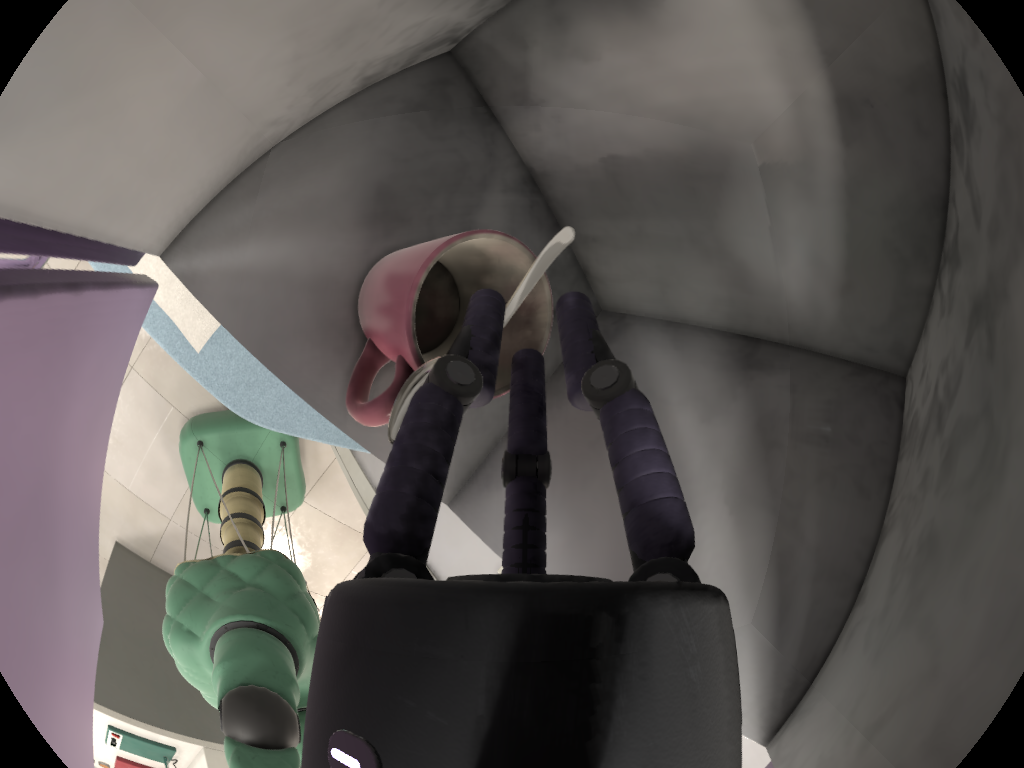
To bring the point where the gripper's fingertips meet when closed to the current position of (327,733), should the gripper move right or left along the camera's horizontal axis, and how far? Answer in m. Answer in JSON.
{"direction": "left", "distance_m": 0.030}

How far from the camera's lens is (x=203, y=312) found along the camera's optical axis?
1.379ft

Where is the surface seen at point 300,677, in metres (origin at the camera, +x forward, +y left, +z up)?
(0.415, 0.397, -0.551)

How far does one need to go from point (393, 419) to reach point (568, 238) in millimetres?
125

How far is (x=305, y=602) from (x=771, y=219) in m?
0.831

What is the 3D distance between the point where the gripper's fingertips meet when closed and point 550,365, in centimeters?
19.9

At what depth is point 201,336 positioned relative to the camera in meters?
0.427

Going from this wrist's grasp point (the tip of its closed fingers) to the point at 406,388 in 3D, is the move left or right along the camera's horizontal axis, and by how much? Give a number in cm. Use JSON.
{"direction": "left", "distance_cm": 4.8}

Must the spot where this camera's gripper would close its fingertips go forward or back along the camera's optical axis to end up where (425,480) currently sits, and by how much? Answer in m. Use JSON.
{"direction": "back", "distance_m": 0.062}

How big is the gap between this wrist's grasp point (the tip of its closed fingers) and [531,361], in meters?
0.012

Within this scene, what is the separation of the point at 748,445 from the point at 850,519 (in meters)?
0.085

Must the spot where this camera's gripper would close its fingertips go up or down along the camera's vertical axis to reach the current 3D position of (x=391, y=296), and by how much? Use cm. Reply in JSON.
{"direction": "up", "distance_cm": 2.4}

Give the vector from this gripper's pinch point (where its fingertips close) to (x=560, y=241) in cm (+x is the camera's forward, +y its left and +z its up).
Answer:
(4.2, -1.8, 5.8)

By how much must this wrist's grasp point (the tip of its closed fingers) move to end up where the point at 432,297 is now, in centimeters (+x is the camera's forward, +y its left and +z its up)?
(10.1, 6.0, 4.3)

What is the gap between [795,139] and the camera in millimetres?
106

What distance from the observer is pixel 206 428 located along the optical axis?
0.954 m

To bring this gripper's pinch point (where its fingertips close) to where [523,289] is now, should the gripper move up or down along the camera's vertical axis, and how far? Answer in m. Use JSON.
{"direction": "up", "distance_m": 0.028}

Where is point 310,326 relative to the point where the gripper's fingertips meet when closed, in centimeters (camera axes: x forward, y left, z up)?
(6.1, 12.9, 2.0)

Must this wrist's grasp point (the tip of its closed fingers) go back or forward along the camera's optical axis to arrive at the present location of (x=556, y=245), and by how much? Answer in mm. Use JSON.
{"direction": "forward", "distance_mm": 41}

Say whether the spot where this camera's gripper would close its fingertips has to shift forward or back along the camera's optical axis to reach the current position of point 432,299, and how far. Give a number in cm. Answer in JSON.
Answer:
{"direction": "forward", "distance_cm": 10.1}
